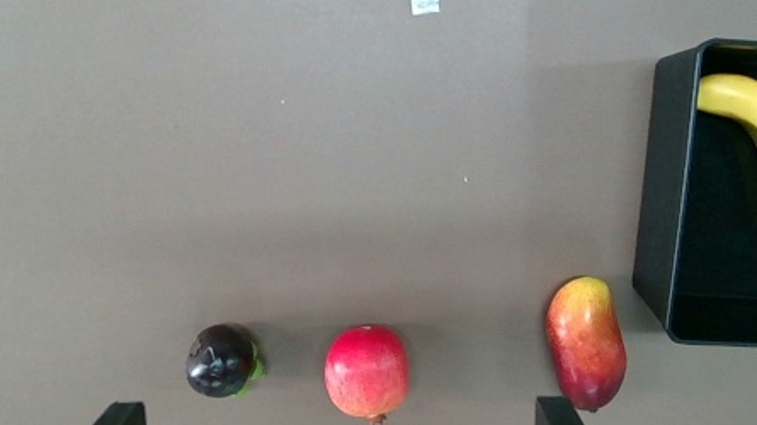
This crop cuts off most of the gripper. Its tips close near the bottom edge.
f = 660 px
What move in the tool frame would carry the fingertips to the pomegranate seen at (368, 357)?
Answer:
Left: 0.6 cm, down: 13.8 cm and forward: 39.1 cm
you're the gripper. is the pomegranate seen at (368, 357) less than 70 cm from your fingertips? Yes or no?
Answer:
Yes
